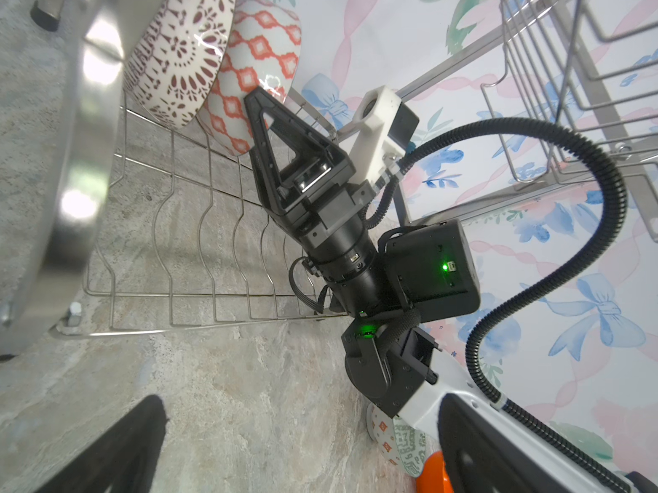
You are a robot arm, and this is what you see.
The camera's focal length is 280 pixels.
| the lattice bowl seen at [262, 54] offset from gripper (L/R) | left 2 cm |
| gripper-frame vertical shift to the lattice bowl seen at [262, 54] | up 11 cm |
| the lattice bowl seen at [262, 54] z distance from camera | 18 cm |
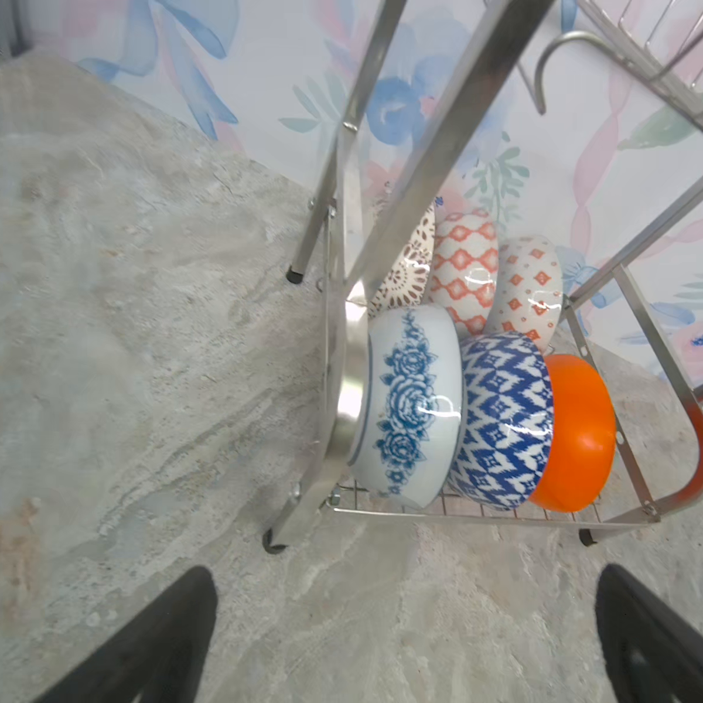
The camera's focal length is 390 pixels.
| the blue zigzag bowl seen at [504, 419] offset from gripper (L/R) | right 6 cm |
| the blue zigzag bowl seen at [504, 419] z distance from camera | 23 cm |
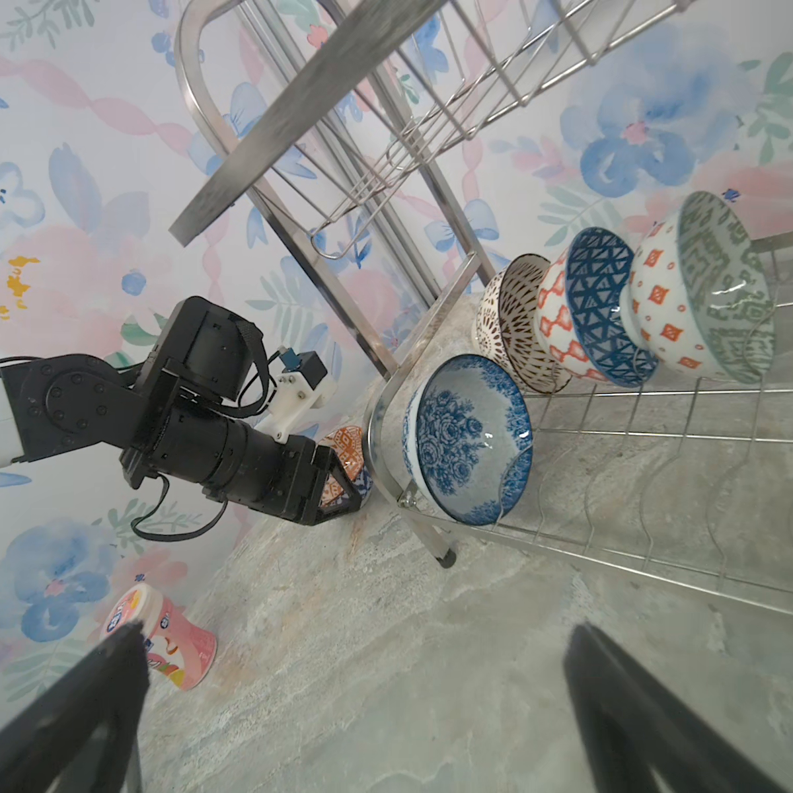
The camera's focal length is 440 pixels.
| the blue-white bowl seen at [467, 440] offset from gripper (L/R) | right 10 cm |
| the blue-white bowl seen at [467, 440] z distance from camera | 38 cm |
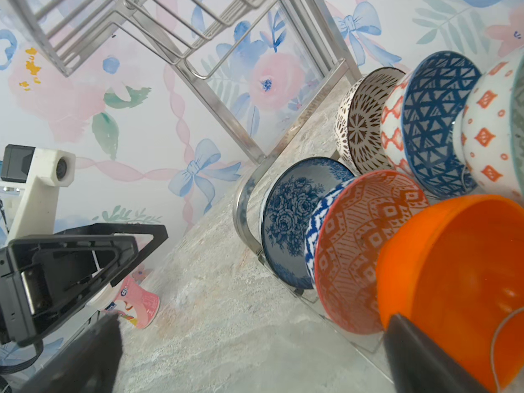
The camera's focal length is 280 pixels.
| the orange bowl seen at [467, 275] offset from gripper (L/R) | right 14 cm |
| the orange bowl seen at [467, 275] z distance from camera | 18 cm |
